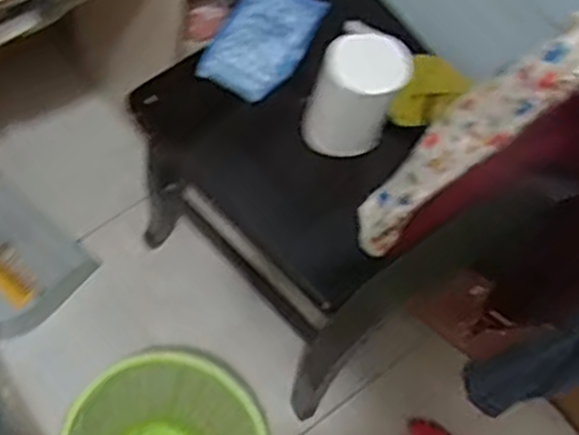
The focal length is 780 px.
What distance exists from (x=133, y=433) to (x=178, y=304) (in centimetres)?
23.7

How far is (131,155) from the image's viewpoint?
1420mm

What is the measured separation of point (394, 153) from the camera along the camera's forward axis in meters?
1.101

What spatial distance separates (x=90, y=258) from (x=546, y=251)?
88.9 cm

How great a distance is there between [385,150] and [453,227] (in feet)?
0.959

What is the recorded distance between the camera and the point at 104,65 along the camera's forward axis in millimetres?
1704

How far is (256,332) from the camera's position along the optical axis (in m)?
1.376

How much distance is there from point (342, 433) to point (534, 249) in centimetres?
73.0

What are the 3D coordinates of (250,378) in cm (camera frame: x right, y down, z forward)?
(-7.1, 28.0, 138.2)

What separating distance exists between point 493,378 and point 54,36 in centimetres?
116.5

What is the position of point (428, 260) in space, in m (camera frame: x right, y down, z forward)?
(0.146, 0.045, 0.878)

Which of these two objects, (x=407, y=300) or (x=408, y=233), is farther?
(x=407, y=300)

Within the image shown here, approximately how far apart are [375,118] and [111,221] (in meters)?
0.611

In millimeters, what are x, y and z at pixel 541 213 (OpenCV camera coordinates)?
(217, -4, 730)

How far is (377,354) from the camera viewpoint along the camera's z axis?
1299 mm

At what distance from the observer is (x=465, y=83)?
3.712 feet

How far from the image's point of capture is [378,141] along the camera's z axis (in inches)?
41.46

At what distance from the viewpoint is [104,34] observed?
1.642 metres

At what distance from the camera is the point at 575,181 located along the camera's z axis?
2.187 feet
